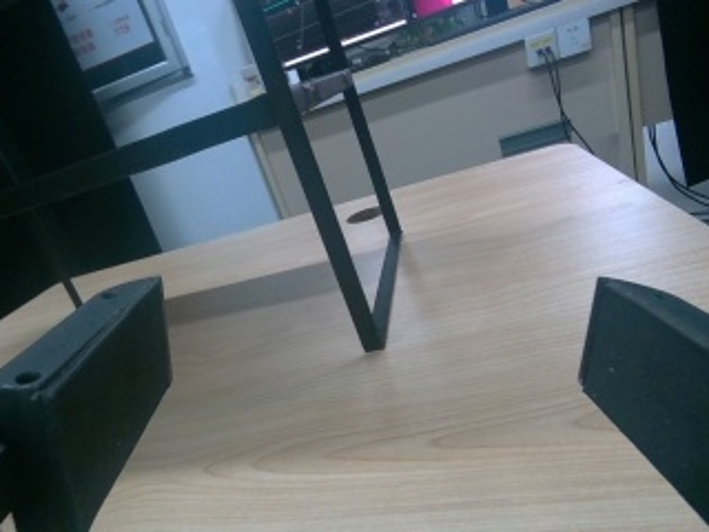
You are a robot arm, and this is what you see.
(1) How far does the camera sit from the point at [240, 182] (metres)?
Solution: 1.79 metres
(2) camera to the point at [171, 100] distance pls
(Unit: metres)
Solution: 1.70 metres
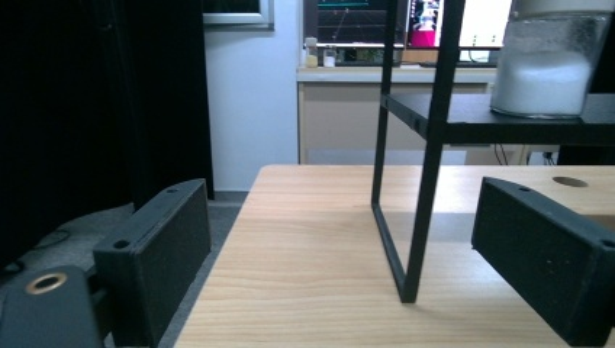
(3) How far does the camera sit from the point at [45, 212] (metres)?
Solution: 1.21 metres
(4) camera to the point at [343, 119] distance pls
(Unit: metres)
Solution: 1.67 metres
